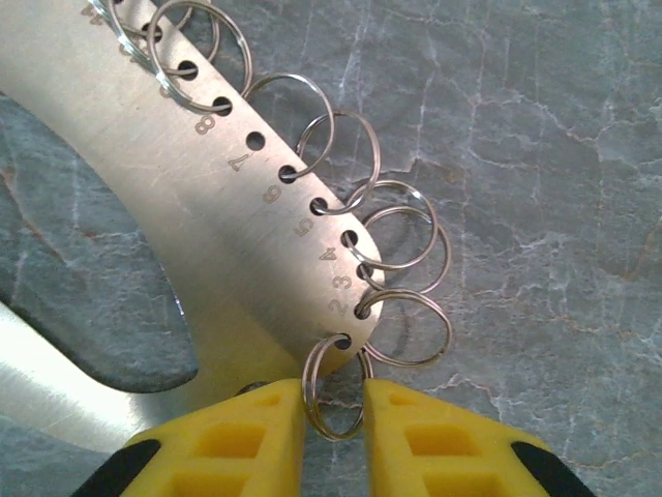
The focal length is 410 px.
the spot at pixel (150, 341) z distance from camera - 3.5 inches.
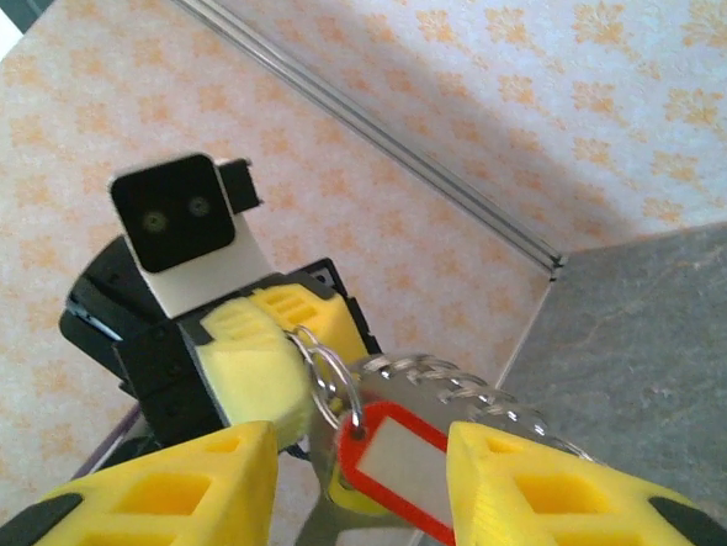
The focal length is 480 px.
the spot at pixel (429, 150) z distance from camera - 32.4 inches.
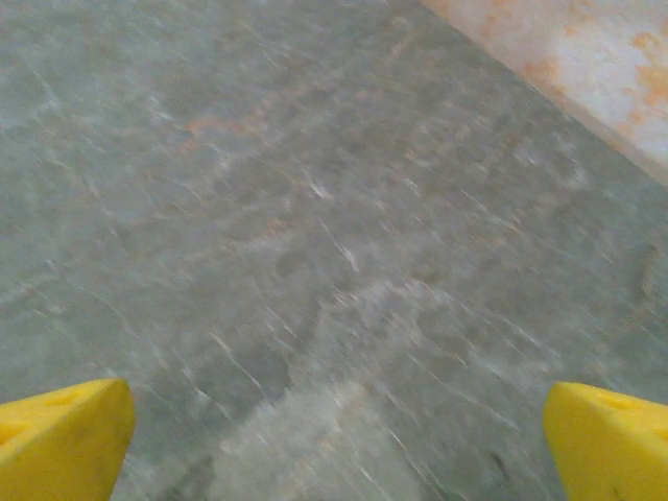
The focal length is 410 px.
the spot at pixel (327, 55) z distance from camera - 10.6 inches.
